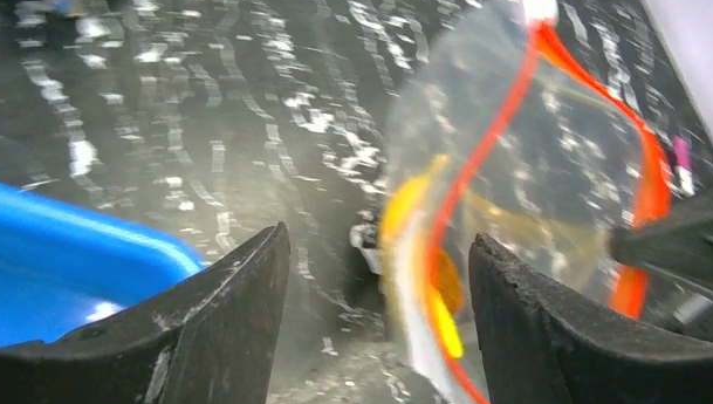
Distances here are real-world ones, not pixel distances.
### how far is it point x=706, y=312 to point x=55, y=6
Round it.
Approximately 0.72 metres

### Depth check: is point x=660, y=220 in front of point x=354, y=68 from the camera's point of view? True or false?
True

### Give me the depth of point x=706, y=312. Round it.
Approximately 0.57 metres

